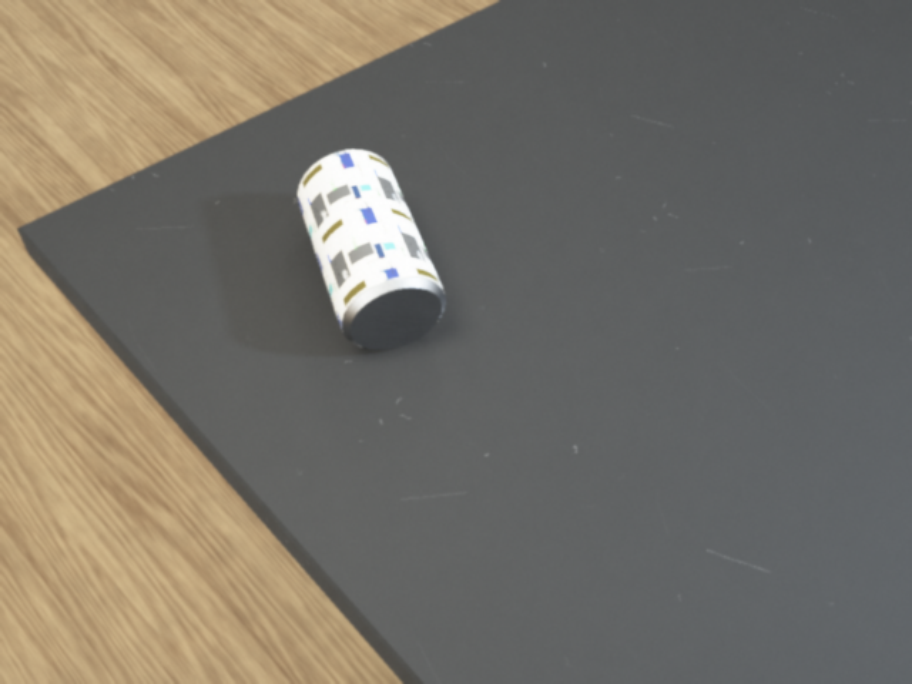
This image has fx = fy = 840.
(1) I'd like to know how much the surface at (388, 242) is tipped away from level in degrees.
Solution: 7°
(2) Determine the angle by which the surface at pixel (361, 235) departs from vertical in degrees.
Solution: 72°
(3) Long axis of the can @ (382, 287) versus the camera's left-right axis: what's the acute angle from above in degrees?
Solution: 71°
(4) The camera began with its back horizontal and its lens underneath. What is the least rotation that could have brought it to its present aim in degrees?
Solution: 37°
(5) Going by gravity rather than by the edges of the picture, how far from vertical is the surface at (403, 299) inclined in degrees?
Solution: 0°
